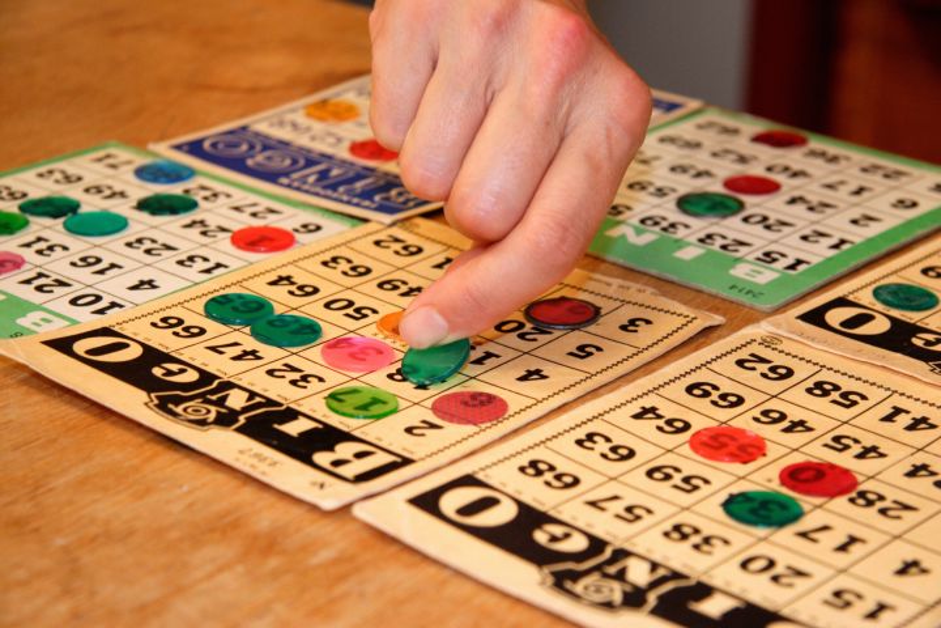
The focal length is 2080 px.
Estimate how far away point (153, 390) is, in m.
0.524
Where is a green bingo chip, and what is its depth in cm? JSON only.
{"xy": [762, 508], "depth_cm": 47.7}
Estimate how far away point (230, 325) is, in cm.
56.0
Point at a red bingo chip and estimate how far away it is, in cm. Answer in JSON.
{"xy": [728, 444], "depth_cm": 50.4}
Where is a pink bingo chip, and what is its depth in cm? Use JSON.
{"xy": [357, 353], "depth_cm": 54.3}
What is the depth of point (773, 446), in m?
0.504
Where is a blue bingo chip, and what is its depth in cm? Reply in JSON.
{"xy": [164, 172], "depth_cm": 66.9}
